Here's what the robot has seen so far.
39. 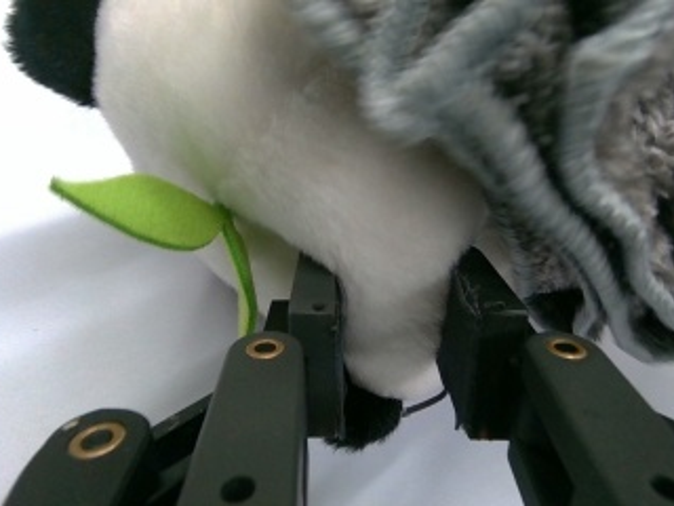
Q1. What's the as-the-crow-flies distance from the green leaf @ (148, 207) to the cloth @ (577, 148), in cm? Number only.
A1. 7.9

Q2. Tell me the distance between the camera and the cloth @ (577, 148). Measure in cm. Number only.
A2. 8.2

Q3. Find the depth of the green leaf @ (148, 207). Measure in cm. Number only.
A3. 8.3

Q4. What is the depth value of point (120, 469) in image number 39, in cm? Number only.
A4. 5.2

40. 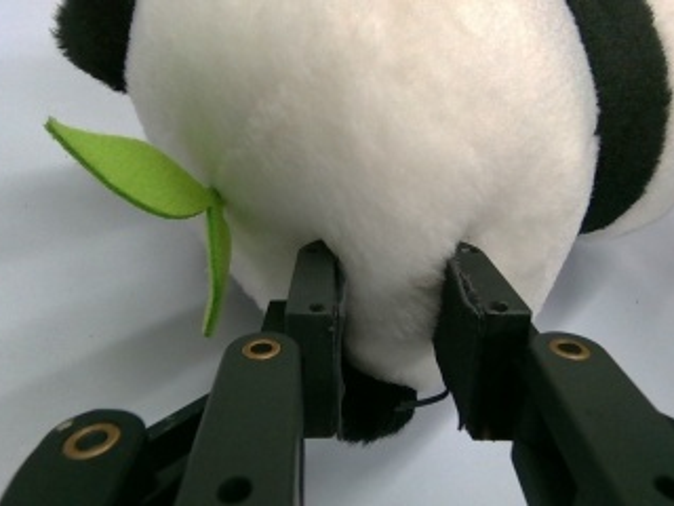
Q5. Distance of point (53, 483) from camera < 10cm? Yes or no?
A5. yes

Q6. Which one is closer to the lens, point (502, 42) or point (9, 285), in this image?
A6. point (502, 42)

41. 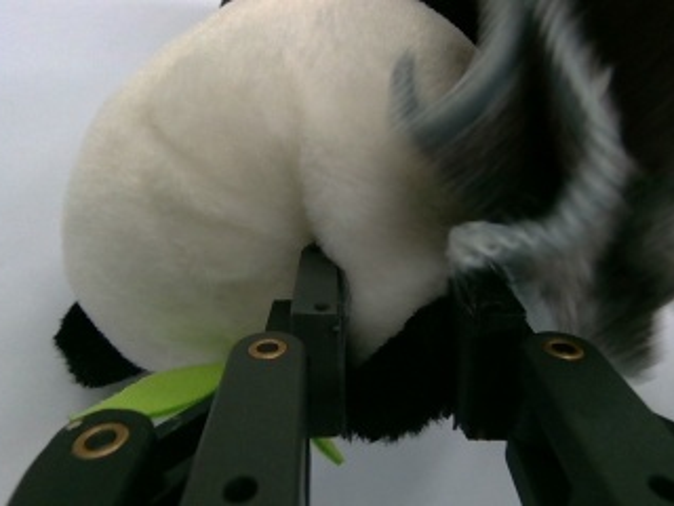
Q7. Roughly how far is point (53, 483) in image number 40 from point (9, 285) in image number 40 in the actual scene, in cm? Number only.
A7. 9.9

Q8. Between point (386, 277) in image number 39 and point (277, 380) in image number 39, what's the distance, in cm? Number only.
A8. 3.4

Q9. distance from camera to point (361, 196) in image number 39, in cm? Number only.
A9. 8.4

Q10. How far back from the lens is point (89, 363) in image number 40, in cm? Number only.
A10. 12.6

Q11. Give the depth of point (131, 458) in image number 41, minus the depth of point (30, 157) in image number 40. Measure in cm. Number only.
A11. -9.4

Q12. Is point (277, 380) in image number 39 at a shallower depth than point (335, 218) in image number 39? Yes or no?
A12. yes

